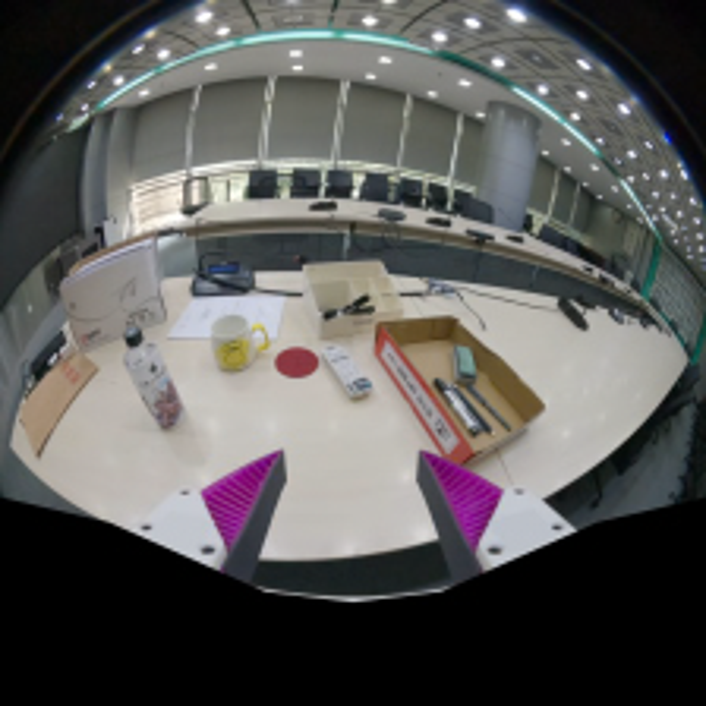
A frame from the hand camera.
Do you have the red disc in sight? Write 1 for yes and 0 for no. 1
Find the yellow cup. Give the pixel, then the depth in metres. (241, 345), 0.493 m
What is the depth value of the desk seen at (584, 395), in metres? 0.575 m.
Find an open cardboard box. Give the pixel, then the depth in metres. (458, 386), 0.557 m
